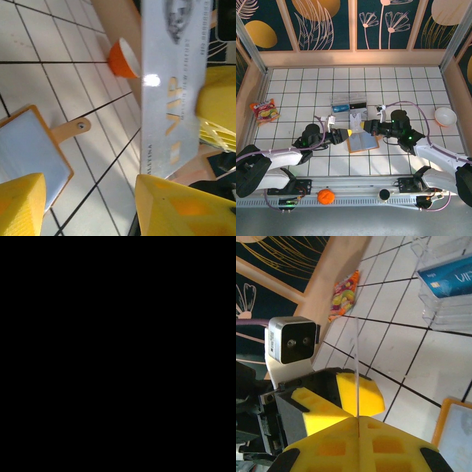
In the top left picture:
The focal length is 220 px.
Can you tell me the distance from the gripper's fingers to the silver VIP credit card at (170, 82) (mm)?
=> 57mm
